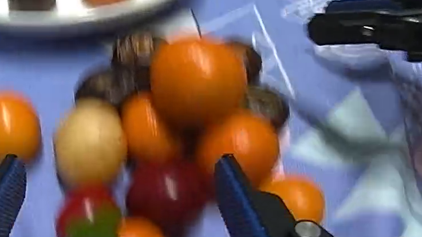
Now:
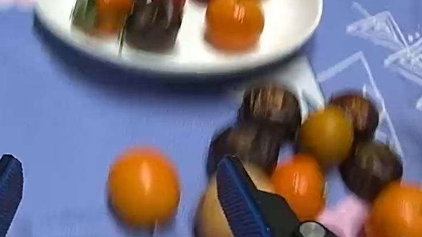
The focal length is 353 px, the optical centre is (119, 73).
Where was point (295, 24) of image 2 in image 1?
out of view
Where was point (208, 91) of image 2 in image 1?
[85, 45]
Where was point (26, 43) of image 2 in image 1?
out of view
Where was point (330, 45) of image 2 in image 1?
out of view
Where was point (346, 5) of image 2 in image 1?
out of view
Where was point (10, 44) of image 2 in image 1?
out of view
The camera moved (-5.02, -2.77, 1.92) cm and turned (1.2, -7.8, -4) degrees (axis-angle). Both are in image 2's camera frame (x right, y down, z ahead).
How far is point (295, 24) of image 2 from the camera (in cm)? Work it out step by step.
In image 1: out of view, so can't triangulate
Depth by eye ≈ 26.7 cm
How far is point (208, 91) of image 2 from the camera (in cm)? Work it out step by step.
In image 1: (85, 45)
Lens distortion: small
Corrected for the turn = (85, 45) rotated by (-1.2, 7.8, 4) degrees = (135, 52)
Parallax in x = 135 - 208 = -73 px
Pixels from centre = 135 - 119 = 16 px
Depth = (focal length · move right - pixels from centre · move ahead) / parallax = (353 · (-5.02) - 16 · 1.92) / (-73) = (-1772.06 - 30.72) / (-73) = -1802.78 / (-73) = 24.7 cm
